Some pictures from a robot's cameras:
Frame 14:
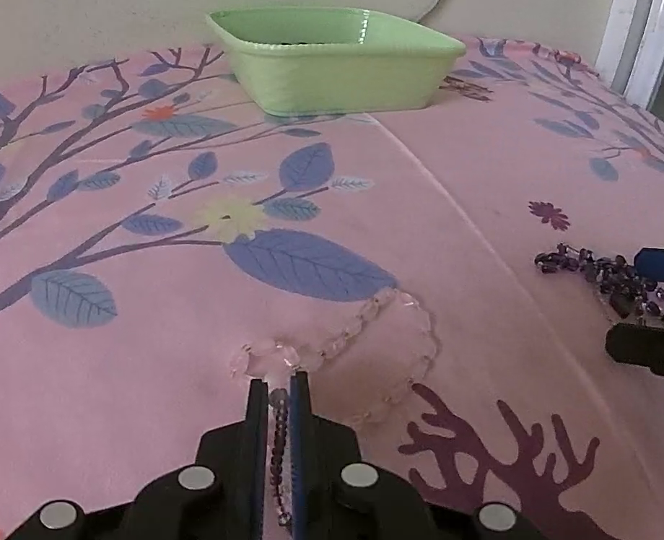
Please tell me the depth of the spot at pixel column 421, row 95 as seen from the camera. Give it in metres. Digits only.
0.307
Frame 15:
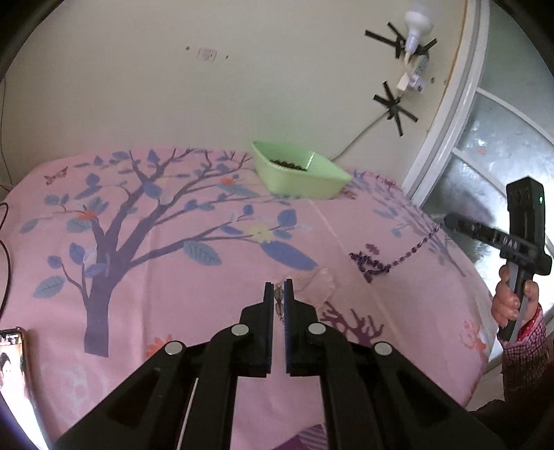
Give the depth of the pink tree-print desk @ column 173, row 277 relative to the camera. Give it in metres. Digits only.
0.176
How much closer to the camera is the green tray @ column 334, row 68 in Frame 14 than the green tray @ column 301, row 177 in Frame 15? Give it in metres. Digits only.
0.070
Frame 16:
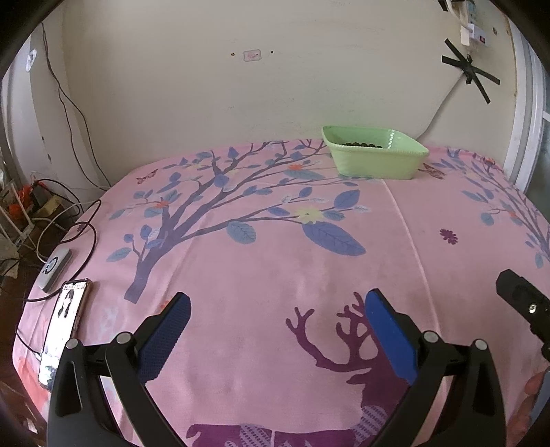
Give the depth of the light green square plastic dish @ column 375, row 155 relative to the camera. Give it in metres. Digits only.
0.261
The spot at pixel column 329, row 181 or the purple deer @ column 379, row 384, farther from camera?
spot at pixel column 329, row 181
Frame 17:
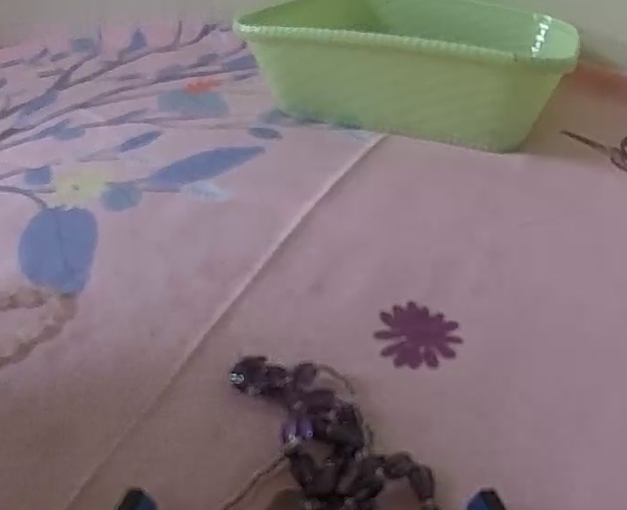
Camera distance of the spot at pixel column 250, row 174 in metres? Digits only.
0.245
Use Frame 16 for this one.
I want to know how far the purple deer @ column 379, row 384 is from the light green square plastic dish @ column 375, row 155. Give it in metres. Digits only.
0.275
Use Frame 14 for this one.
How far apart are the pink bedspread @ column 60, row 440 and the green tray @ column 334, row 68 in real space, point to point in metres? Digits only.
0.248
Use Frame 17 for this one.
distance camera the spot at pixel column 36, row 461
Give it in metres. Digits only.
0.131
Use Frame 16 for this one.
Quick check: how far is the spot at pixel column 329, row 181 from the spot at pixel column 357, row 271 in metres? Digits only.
0.164
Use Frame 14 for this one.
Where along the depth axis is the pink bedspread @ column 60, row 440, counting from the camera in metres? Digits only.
0.113
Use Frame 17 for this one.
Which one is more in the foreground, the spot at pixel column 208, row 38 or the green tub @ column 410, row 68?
green tub @ column 410, row 68
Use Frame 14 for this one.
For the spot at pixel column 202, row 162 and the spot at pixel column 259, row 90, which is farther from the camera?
spot at pixel column 259, row 90
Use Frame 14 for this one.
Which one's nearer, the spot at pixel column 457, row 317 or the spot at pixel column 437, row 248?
spot at pixel column 457, row 317
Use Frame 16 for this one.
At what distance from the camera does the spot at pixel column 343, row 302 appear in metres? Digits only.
0.156
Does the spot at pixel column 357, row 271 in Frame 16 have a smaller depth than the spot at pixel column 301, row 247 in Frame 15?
Yes
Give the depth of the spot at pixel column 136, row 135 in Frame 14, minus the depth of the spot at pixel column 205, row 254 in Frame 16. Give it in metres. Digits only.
0.042
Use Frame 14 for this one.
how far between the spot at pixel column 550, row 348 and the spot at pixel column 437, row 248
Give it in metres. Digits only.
0.068
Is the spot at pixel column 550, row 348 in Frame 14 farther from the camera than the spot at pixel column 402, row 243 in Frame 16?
No
